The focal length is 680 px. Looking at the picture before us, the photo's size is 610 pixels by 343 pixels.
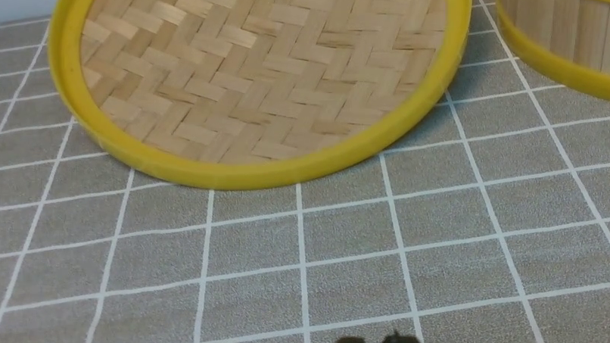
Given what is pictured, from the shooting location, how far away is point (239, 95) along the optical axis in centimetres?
41.4

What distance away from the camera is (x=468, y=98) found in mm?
413

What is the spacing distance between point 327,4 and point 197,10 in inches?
3.30

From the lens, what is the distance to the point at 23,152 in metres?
0.43

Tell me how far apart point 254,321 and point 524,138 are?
0.18 m

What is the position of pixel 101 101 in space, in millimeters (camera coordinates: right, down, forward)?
(-119, -41, 418)

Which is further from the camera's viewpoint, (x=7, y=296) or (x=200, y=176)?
(x=200, y=176)

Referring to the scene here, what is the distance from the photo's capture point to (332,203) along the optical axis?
1.168ft

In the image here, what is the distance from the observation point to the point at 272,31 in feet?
1.45

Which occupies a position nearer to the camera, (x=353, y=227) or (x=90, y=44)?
(x=353, y=227)

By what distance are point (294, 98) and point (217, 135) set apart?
0.165ft

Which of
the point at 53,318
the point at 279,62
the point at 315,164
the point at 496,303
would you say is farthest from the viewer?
the point at 279,62

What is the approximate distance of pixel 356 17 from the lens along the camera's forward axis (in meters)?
0.44

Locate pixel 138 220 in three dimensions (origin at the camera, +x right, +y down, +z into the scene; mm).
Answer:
(-87, 26, 368)

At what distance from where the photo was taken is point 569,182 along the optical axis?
341mm

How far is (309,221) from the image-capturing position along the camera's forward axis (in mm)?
348

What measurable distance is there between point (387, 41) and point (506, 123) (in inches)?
3.53

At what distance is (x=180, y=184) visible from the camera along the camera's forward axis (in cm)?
38.7

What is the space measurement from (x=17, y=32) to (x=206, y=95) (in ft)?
0.77

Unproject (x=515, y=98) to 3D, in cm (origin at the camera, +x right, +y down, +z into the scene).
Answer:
(12.6, -4.4, 40.6)

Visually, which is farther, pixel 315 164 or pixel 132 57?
pixel 132 57

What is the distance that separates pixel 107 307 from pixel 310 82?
0.17m

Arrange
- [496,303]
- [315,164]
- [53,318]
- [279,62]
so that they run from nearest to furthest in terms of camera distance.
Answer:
1. [496,303]
2. [53,318]
3. [315,164]
4. [279,62]
